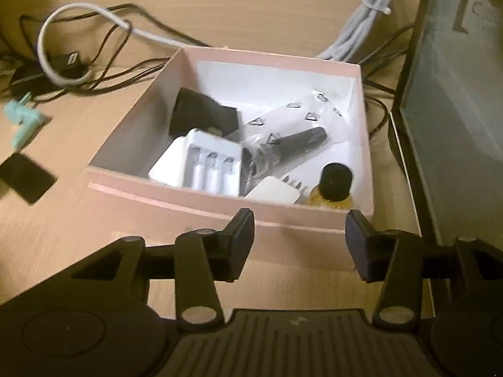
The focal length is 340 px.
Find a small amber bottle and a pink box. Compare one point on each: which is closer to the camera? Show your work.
Small amber bottle: pixel (332, 192), depth ≈ 20.1 cm
Pink box: pixel (254, 82), depth ≈ 35.9 cm
Comparison: 20.1 < 35.9
Closer: small amber bottle
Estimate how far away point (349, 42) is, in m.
0.353
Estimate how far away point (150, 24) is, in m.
0.384
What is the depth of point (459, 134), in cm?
21.4
